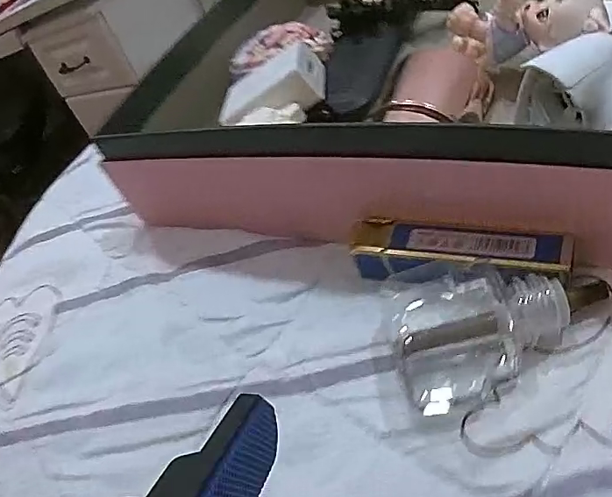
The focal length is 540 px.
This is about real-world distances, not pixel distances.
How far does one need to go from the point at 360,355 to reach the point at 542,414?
65mm

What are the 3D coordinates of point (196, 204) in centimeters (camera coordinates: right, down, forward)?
(-5.0, -1.9, 24.1)

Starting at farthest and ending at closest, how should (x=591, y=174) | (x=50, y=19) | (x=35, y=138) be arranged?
(x=35, y=138) > (x=50, y=19) > (x=591, y=174)

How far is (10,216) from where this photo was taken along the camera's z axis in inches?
67.33

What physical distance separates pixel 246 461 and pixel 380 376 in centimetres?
8.2

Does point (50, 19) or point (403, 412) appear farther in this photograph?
point (50, 19)

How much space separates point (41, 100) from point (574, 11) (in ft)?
5.88

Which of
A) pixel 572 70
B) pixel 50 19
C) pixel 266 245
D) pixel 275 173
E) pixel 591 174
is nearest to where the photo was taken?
pixel 591 174

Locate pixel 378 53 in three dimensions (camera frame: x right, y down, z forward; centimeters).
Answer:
(3.6, -10.6, 28.0)

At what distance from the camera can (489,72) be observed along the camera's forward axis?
9.19 inches

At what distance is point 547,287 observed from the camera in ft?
0.51

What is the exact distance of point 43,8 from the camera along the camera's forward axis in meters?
0.94

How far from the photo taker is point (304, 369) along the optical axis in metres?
0.19

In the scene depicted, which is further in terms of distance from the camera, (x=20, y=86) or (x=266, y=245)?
(x=20, y=86)

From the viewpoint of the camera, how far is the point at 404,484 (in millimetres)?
148

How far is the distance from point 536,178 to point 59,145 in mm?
1888

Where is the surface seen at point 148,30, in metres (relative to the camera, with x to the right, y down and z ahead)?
(-0.343, -0.438, 1.019)

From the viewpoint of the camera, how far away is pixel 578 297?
0.16m

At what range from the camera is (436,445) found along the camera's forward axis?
0.15 meters

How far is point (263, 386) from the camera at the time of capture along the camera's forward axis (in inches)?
7.42

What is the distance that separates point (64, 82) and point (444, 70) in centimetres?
113.8

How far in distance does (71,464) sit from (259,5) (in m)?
0.29

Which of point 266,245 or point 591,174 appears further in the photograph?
point 266,245
